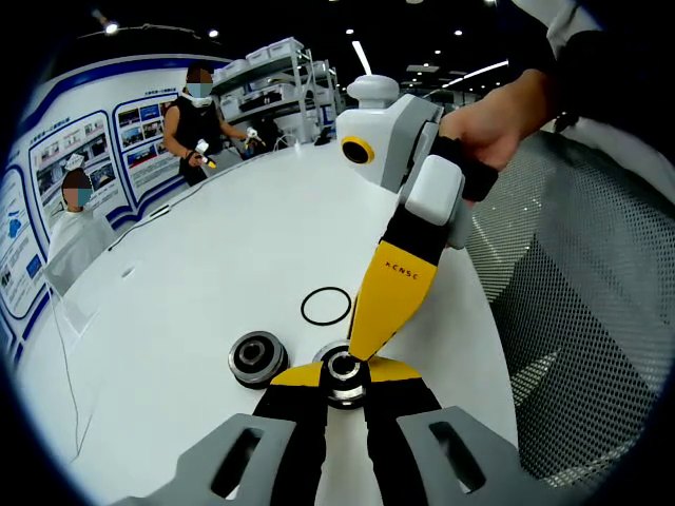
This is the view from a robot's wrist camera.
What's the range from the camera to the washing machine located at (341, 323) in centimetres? I can't tell, because I don't see any washing machine.
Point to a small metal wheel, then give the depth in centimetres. (344, 374), 11.5 cm
